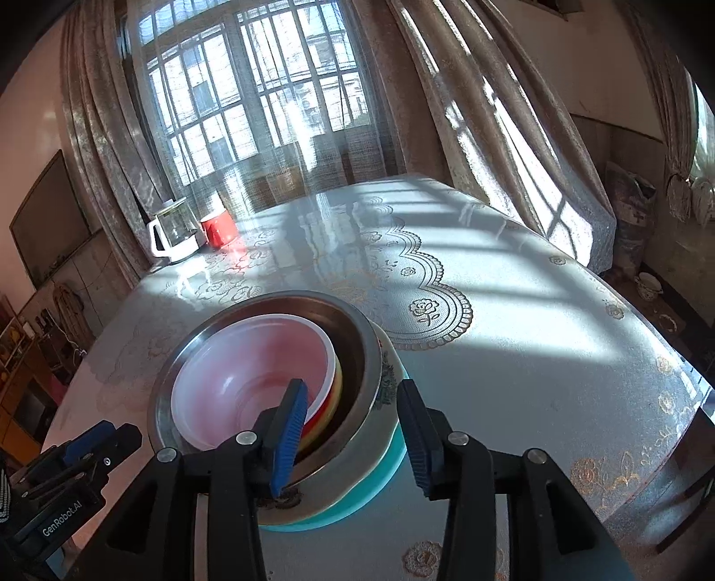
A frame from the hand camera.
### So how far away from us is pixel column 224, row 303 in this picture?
16.3 inches.

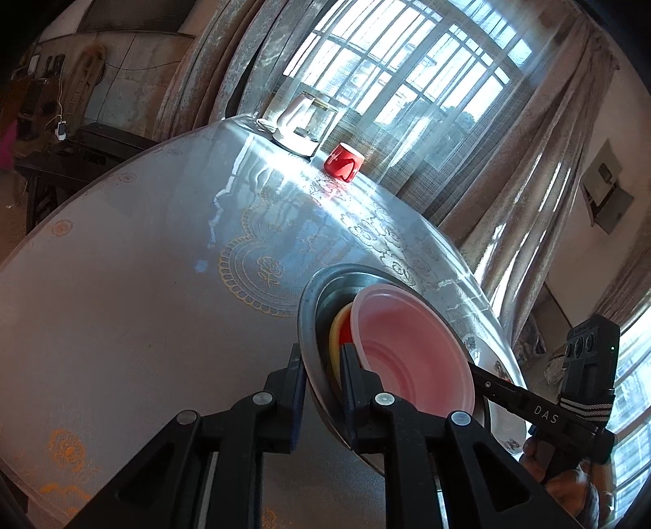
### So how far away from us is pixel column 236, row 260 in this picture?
9.6 inches.

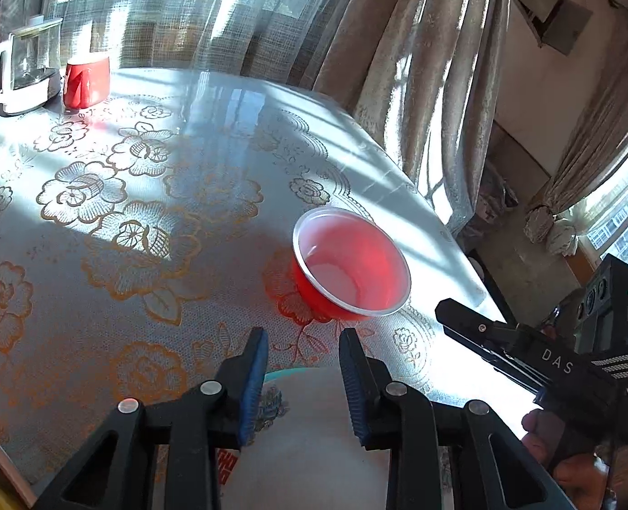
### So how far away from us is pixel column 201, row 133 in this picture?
14.1 inches.

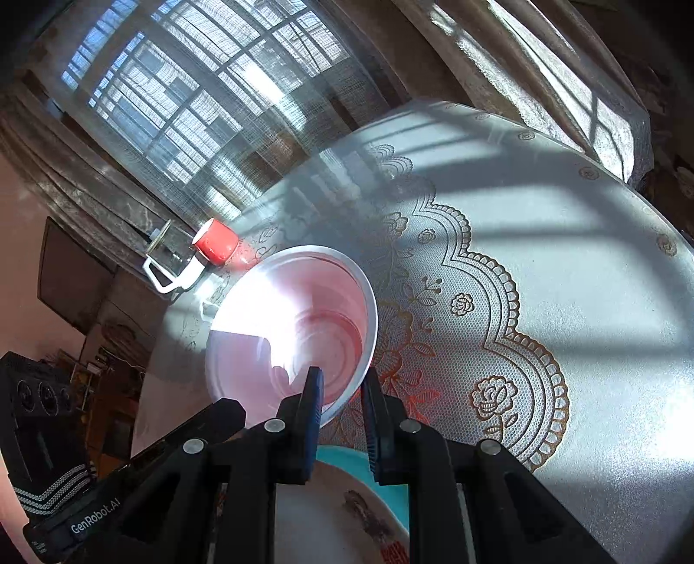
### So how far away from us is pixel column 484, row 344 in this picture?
6.7 inches.

